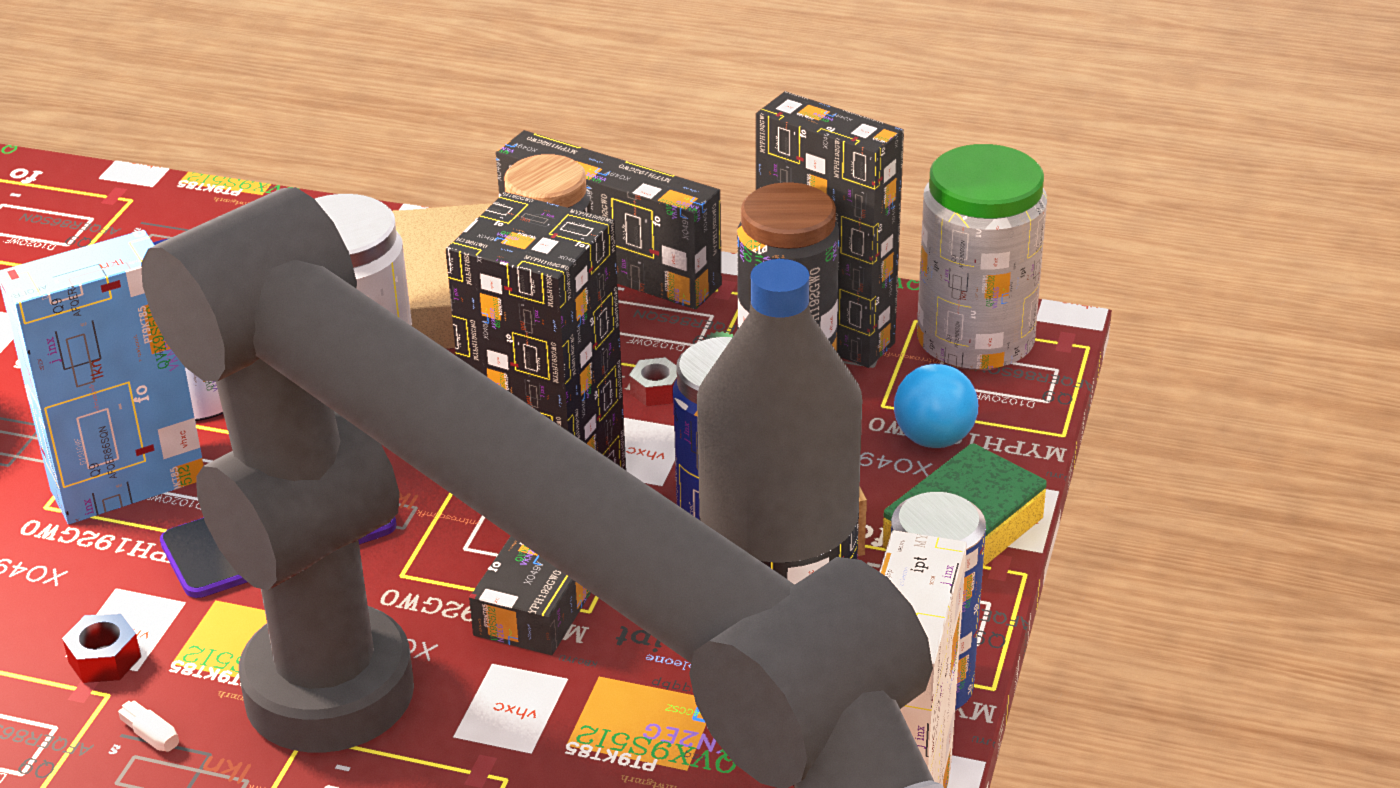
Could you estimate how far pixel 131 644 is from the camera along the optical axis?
1.383m

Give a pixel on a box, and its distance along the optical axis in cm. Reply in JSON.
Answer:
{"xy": [525, 601], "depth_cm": 138.2}

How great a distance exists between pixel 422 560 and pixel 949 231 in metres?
0.421

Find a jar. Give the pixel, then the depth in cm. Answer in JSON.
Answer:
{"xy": [981, 256], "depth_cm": 155.4}

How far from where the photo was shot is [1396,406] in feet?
9.957

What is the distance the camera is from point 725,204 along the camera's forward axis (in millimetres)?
3467

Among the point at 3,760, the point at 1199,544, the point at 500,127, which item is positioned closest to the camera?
the point at 3,760

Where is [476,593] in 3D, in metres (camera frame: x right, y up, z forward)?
(-0.136, -0.122, 1.389)

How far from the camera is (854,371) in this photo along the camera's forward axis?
1621 millimetres

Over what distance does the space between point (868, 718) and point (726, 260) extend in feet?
2.486

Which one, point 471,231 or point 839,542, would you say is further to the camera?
point 471,231

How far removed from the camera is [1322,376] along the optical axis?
3091 millimetres

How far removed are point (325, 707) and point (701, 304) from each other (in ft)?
1.646

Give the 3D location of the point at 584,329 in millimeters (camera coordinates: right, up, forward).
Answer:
(-72, 40, 1410)

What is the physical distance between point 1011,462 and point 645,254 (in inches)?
13.65

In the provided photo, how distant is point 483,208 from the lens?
1.732m

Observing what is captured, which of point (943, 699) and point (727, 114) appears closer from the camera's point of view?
point (943, 699)

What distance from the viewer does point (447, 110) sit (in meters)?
3.711

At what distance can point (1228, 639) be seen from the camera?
2681 millimetres
